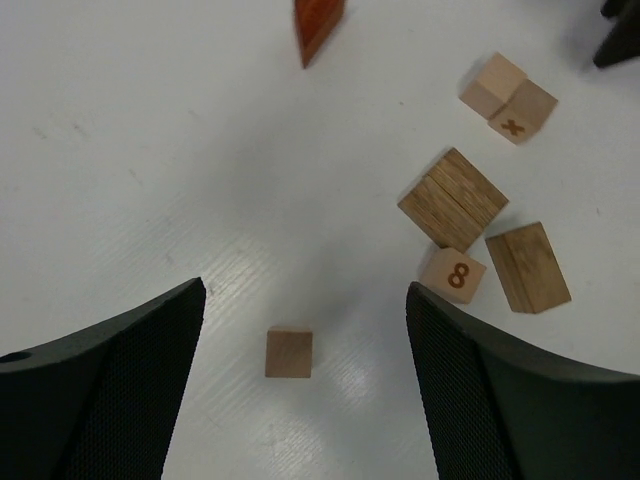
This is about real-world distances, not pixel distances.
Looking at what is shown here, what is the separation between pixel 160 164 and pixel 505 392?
28.3 centimetres

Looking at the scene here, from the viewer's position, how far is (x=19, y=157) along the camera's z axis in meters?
0.286

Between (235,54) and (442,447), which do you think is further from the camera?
(235,54)

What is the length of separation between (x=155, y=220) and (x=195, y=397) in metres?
0.131

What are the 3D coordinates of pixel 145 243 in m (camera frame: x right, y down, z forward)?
(-0.126, 0.001, 0.285)

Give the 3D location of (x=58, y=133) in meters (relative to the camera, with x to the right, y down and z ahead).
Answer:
(-0.195, -0.082, 0.290)

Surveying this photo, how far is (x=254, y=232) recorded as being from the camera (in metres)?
0.291

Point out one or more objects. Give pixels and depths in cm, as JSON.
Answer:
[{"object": "small cube", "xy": [289, 353], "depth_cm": 25.6}]

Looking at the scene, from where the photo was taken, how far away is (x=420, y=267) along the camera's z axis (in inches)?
11.65

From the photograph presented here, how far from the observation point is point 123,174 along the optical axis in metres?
0.289

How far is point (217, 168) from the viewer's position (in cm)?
29.5

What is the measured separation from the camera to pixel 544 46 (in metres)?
0.325

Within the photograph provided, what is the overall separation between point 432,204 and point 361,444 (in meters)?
0.181

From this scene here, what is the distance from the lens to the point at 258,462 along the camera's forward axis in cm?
27.2

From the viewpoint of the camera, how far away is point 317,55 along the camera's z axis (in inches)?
12.23

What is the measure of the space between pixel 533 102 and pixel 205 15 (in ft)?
0.856

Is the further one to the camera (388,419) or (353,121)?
(353,121)
